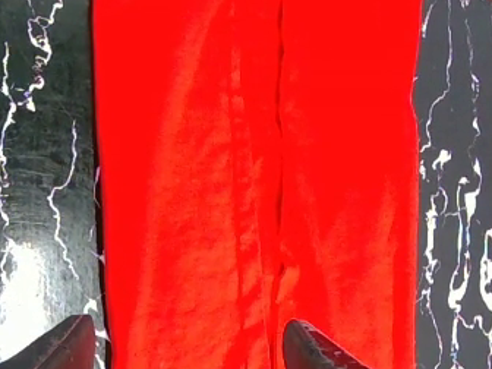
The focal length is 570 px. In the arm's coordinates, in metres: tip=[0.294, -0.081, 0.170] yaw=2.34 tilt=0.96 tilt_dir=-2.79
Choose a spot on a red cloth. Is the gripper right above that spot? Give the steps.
Red cloth: pixel (256, 25)
Going straight down, the gripper lands at: (34, 289)
Gap right in the picture ≈ 0.126 m
Gap up in the picture ≈ 0.154 m
Picture right, in the arm's axes = (cos(yaw), sin(yaw)) = (cos(2.34), sin(2.34)) = (-0.696, 0.718)
Picture up, in the arm's axes = (-sin(yaw), cos(yaw)) = (-0.718, -0.696)
Move = gap right · picture right + gap up · picture up = 0.126 · (-0.696, 0.718) + 0.154 · (-0.718, -0.696) = (-0.198, -0.017) m
Target = tip + move = (0.294, -0.081) + (-0.198, -0.017) = (0.096, -0.098) m
Distance to move = √((-0.198)² + (-0.017)²) = 0.199 m
Lined up (within 0.02 m)? 0.199 ≥ 0.02, so no
